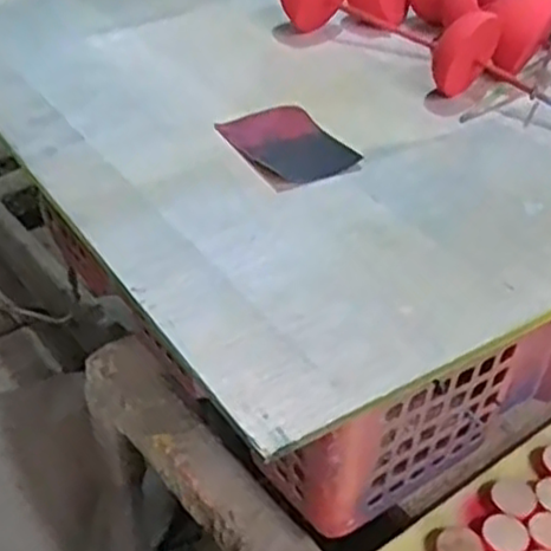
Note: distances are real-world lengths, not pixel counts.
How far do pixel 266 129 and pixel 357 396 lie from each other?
6.53 inches

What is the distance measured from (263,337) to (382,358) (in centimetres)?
3.8

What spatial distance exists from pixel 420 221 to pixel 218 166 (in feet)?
0.286

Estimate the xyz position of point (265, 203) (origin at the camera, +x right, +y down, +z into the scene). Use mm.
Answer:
(-4, -28, 314)

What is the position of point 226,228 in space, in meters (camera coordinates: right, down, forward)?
(-0.018, -0.017, 0.298)

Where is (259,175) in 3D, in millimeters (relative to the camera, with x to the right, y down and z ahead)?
(-7, -41, 332)

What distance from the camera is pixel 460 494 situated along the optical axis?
411mm

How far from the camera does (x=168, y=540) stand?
101.0 centimetres

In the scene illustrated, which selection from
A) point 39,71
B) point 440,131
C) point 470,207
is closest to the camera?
point 470,207

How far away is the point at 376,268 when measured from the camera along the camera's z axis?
28.0 centimetres

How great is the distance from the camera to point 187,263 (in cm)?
28.2

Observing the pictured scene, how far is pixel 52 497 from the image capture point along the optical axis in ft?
3.227

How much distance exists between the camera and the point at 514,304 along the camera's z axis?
265 mm

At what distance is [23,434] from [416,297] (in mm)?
887

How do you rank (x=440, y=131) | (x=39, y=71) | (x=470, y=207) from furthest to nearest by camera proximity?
1. (x=39, y=71)
2. (x=440, y=131)
3. (x=470, y=207)

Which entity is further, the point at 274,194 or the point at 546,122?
the point at 546,122

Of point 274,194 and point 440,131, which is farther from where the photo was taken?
point 440,131

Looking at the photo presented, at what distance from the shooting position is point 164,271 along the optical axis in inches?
10.91

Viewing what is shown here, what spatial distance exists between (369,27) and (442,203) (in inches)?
7.34

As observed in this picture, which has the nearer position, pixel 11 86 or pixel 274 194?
pixel 274 194

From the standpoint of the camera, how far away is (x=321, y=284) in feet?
0.895

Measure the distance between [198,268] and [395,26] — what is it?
24.6 cm

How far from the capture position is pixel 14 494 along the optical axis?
1.001m
